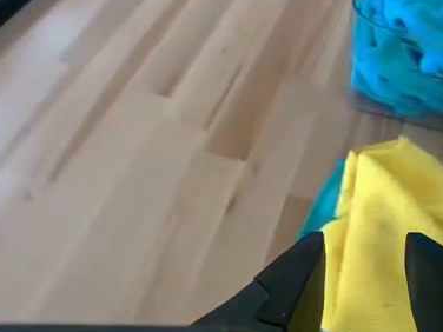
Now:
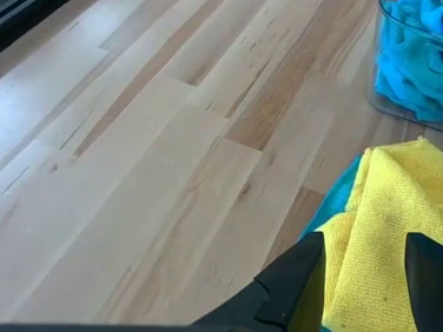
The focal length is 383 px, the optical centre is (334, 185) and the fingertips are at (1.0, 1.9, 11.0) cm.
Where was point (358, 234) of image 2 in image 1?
[353, 241]
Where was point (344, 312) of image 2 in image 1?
[347, 321]
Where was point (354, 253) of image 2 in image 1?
[351, 262]
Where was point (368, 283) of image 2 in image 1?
[367, 291]
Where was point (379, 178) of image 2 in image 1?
[367, 182]
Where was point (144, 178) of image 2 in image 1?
[126, 199]
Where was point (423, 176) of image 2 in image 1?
[408, 177]
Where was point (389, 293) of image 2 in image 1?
[389, 299]
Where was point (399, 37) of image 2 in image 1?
[371, 38]
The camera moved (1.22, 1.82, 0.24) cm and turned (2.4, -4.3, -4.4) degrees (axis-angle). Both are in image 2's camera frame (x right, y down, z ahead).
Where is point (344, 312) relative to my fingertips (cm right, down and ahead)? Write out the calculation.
Same point in image 1: (347, 321)
Lens distortion: small
Corrected for the turn = (347, 321) rotated by (-2.4, 4.3, 4.4) degrees = (365, 342)
Disparity in y = 342 − 312 = 30 px
Pixels from centre = 342 − 185 = 157 px
Depth = (focal length × move down − pixels from centre × move ahead) / disparity = (383 × 1.82 − 157 × 0.24) / 30 = (697.06 − 37.68) / 30 = 659.38 / 30 = 22.0 cm
Right of the camera = (x − centre x) × depth / focal length = (344 − 334) × 22.0 / 383 = 0.6 cm
Down from the camera = (y − centre y) × depth / focal length = (312 − 185) × 22.0 / 383 = 7.3 cm
From the fingertips = (right, down, depth) − fingertips = (0.6, 7.3, 22.0) − (1.0, 1.9, 11.0) = (-0.4, 5.4, 11.0) cm
Would closing now pinch that exact spot? no
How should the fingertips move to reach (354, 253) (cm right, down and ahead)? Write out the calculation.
Same point in image 1: (351, 262)
Lens distortion: small
Corrected for the turn = (351, 262) rotated by (-2.4, 4.3, 4.4) degrees = (374, 282)
Disparity in y = 282 − 253 = 29 px
Pixels from centre = 282 − 185 = 97 px
Depth = (focal length × move down − pixels from centre × move ahead) / disparity = (383 × 1.82 − 97 × 0.24) / 29 = (697.06 − 23.28) / 29 = 673.78 / 29 = 23.2 cm
Right of the camera = (x − centre x) × depth / focal length = (354 − 334) × 23.2 / 383 = 1.2 cm
Down from the camera = (y − centre y) × depth / focal length = (253 − 185) × 23.2 / 383 = 4.1 cm
From the fingertips = (right, down, depth) − fingertips = (1.2, 4.1, 23.2) − (1.0, 1.9, 11.0) = (0.2, 2.2, 12.2) cm
Would closing now pinch that exact spot? no
